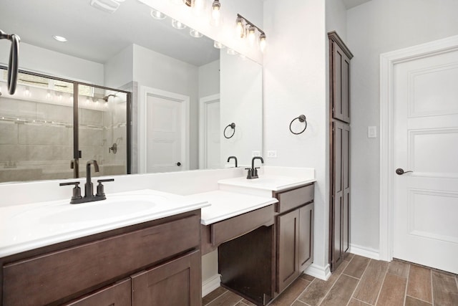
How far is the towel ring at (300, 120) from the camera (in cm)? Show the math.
Edge pixels: (299, 115), (299, 134)
Real size ≈ 17.8 cm
Apparent size = 134 − 115 = 19 px
Focal length ≈ 230 px
Distance from the camera = focal length × real size ÷ apparent size = 230 × 17.8 ÷ 19 = 215.5 cm
